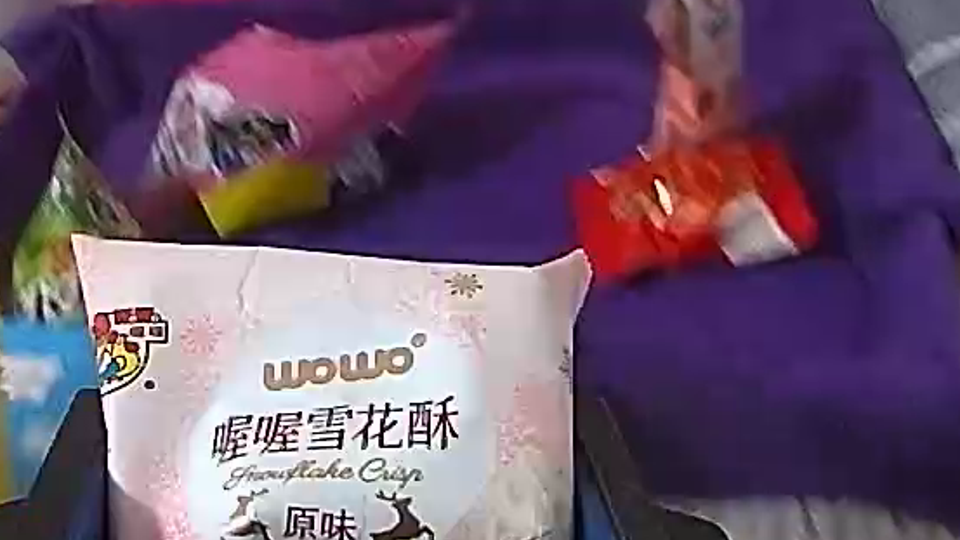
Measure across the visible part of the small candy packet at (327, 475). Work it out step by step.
Real size ~ 4.5 cm
Edge pixels: (109, 468), (572, 484)
Size in the image = sqrt((572 - 109)**2 + (484 - 468)**2) = 463 px
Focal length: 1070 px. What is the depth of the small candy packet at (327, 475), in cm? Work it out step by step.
Depth = focal length * real size / size in the image = 1070 * 4.5 / 463 = 10.4 cm
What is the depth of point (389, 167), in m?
0.38
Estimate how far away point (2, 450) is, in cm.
16.6
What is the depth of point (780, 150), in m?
0.31
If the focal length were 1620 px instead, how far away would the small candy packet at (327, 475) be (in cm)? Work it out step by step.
Depth = focal length * real size / size in the image = 1620 * 4.5 / 463 = 15.7 cm
